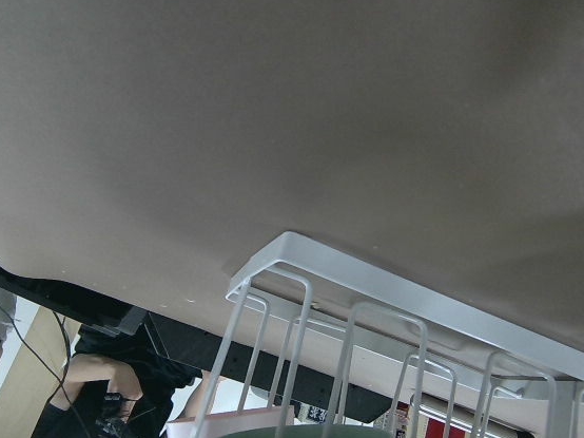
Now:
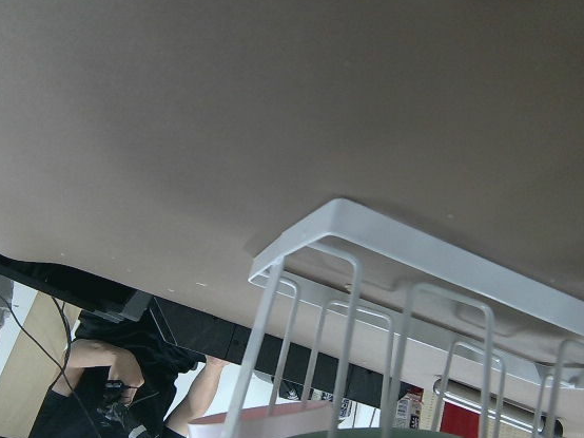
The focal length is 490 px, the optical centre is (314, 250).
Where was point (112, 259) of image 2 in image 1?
[109, 276]
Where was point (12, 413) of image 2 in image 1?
[10, 424]
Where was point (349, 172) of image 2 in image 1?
[292, 212]
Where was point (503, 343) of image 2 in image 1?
[455, 356]
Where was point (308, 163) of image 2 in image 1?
[260, 204]
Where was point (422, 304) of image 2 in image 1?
[379, 321]
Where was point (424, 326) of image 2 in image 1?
[385, 341]
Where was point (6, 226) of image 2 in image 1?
[14, 246]
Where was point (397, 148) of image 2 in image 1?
[323, 196]
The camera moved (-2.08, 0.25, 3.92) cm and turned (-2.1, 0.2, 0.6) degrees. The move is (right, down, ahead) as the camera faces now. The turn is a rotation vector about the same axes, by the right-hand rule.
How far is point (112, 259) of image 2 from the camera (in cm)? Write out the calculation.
Same point in image 1: (109, 276)
Lens distortion: small
Corrected for the turn = (109, 276) rotated by (2.1, -0.2, -0.6) degrees = (107, 260)
Shift in x = 107 - 112 = -5 px, too small to triangulate
Estimated depth: about 42.1 cm
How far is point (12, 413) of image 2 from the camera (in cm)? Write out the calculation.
Same point in image 1: (10, 424)
Lens distortion: small
Corrected for the turn = (10, 424) rotated by (2.1, -0.2, -0.6) degrees = (13, 408)
Shift in y = 408 - 413 = -5 px, too small to triangulate
Estimated depth: about 98.9 cm
